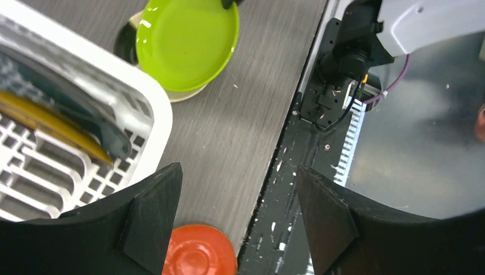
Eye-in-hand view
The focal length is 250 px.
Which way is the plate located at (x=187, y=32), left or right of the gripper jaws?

Left.

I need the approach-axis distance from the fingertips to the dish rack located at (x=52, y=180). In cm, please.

~8.9 cm.

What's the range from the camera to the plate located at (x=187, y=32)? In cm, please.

~32.2 cm.

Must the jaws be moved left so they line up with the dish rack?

Yes.

